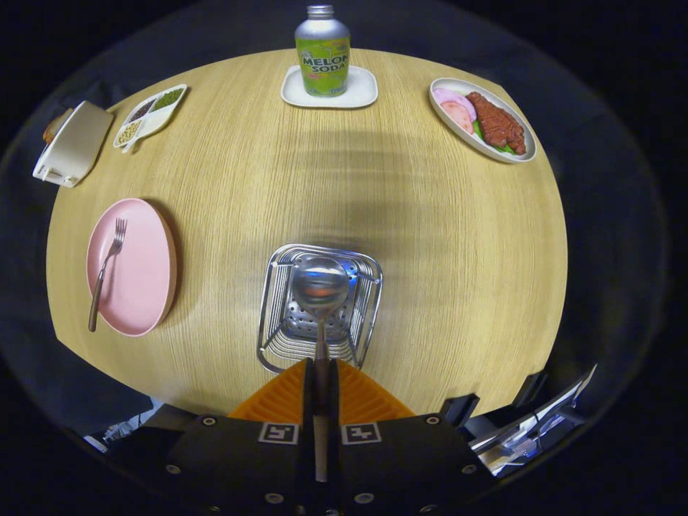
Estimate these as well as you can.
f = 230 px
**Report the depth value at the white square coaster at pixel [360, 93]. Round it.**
25 cm

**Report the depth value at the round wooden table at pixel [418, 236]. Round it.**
25 cm

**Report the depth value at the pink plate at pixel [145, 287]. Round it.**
22 cm

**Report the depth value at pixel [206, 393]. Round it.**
23 cm

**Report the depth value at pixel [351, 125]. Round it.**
25 cm

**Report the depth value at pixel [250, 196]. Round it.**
24 cm

